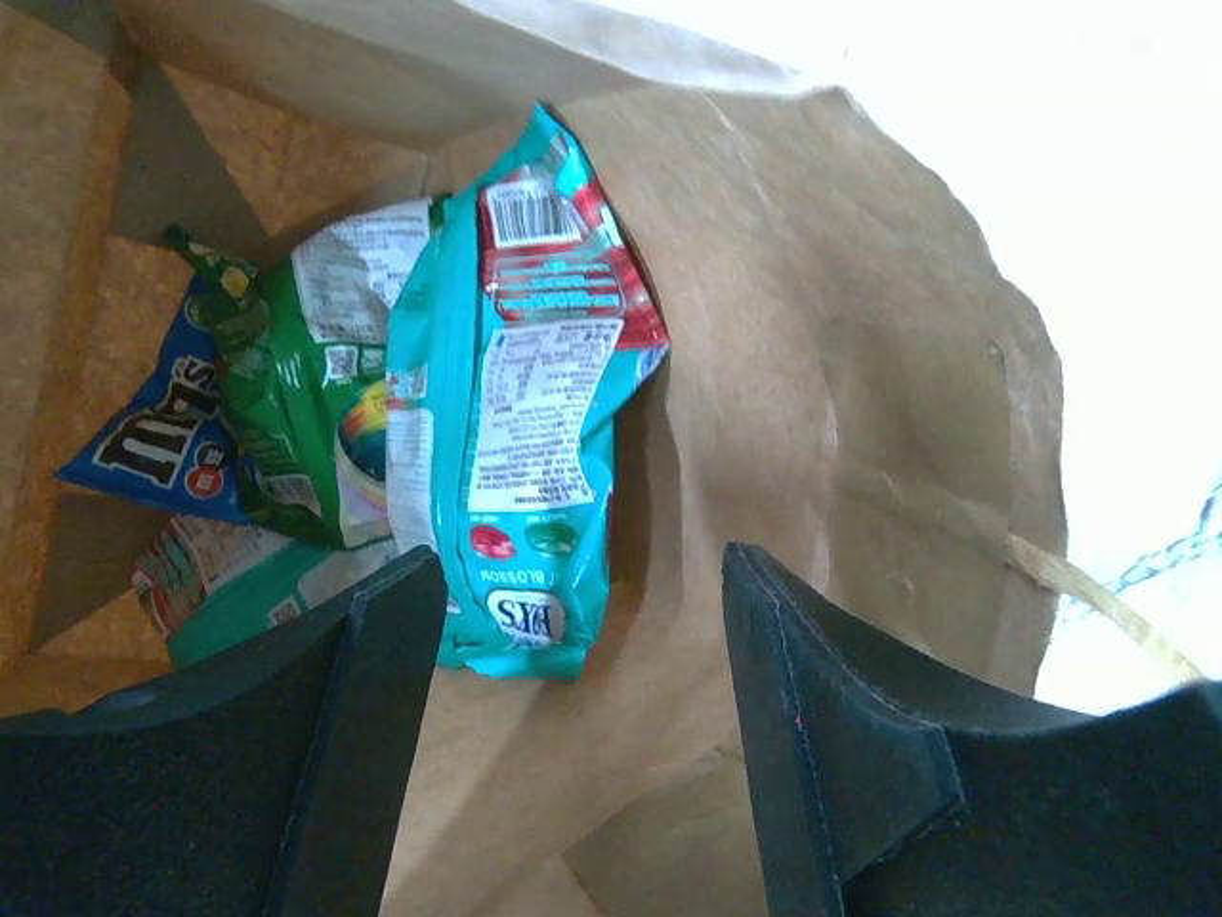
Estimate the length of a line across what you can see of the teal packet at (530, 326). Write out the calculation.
Actual size ≈ 15.7 cm
Edges: (449, 666), (575, 140)
Apparent size = √((575 − 449)² + (666 − 140)²) = 541 px
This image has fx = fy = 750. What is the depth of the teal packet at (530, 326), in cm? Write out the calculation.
Depth = focal length × actual size ÷ apparent size = 750 × 15.7 ÷ 541 = 21.8 cm
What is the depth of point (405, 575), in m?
0.12
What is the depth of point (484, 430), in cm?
21.5
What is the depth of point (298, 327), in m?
0.28
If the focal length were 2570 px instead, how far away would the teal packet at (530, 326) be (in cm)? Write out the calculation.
Depth = focal length × actual size ÷ apparent size = 2570 × 15.7 ÷ 541 = 74.6 cm
